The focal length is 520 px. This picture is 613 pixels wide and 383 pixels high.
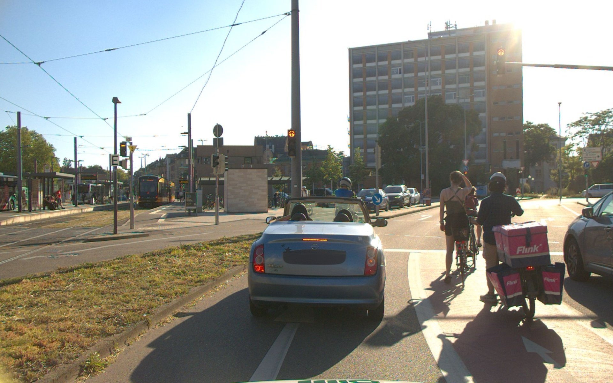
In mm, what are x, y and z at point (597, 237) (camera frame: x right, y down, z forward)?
(4599, 755, 8279)

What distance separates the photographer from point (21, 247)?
605 inches

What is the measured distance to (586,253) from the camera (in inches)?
341

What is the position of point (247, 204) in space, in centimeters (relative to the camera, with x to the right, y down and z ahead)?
(-431, 103, 3455)

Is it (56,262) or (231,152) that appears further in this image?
(231,152)

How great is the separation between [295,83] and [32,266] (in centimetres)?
910

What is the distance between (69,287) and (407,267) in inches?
239

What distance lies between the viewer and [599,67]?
670 inches

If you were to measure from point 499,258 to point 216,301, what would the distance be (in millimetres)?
3966

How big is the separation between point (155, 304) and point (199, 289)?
1.21 metres

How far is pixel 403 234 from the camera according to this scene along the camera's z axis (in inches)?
695

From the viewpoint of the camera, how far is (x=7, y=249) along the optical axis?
48.8 ft

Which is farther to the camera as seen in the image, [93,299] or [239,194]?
[239,194]

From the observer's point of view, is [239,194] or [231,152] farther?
[231,152]

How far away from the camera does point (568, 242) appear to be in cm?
949

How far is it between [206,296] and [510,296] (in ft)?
13.3

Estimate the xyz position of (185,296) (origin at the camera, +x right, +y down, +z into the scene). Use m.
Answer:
(-1.65, 1.35, 6.76)

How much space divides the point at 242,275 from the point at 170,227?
14099 mm

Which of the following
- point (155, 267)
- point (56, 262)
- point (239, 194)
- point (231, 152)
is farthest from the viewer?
point (231, 152)

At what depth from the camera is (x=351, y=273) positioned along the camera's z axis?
18.7 ft

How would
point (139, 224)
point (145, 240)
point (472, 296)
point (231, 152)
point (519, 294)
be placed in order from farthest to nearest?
1. point (231, 152)
2. point (139, 224)
3. point (145, 240)
4. point (472, 296)
5. point (519, 294)

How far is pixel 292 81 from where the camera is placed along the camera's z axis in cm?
1649

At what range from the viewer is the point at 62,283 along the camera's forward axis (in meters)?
7.66
